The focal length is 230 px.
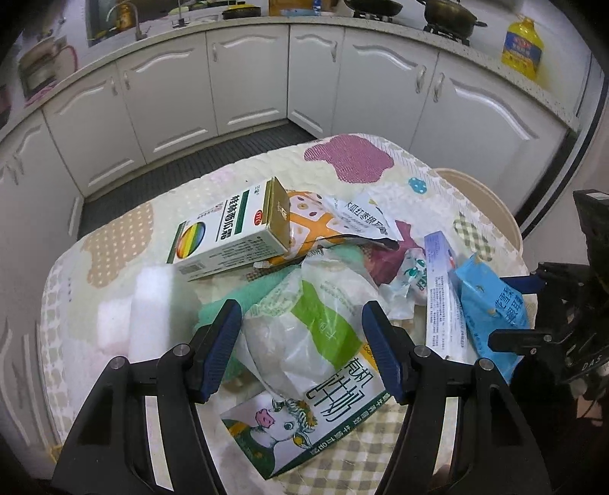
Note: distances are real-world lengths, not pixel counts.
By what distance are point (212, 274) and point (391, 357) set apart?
0.537ft

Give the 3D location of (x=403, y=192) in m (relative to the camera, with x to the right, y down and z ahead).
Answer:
(0.129, -0.072, 0.271)

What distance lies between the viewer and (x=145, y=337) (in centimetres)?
10.3

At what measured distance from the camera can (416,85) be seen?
1.873 ft

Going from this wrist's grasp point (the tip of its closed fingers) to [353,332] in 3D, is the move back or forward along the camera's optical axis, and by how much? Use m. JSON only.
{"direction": "back", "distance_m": 0.021}

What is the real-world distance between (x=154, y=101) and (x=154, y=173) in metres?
0.418

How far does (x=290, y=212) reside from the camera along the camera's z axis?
6.87 inches

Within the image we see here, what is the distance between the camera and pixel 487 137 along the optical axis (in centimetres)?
46.4

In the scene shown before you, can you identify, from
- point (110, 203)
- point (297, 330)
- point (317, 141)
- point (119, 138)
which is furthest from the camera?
point (110, 203)

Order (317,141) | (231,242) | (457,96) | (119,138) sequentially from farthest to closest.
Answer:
(119,138) > (457,96) > (317,141) > (231,242)

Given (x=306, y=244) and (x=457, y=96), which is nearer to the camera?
(x=306, y=244)

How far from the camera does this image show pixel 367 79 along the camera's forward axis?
72.8cm

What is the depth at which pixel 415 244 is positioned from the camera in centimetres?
22.4

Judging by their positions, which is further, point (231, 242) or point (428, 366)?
point (231, 242)

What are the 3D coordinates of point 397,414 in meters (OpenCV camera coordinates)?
(0.070, 0.121, 0.130)

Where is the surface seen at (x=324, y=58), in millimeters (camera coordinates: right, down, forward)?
(109, -901, 831)

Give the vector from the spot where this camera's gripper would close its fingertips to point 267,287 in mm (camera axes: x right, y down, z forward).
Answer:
(-22, -10, 18)

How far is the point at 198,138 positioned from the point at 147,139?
306 mm

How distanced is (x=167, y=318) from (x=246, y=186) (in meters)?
0.187

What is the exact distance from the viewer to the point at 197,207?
0.240 meters

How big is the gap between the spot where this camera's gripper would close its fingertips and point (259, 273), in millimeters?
53

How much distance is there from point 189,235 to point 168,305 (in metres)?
0.072

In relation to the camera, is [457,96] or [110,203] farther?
[110,203]

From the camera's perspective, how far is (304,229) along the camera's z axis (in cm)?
16.5

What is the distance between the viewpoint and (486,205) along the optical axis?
43.2 centimetres

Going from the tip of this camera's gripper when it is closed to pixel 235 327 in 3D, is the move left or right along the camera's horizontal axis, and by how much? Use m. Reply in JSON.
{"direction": "left", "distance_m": 0.031}

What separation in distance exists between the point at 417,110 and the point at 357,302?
80.8 centimetres
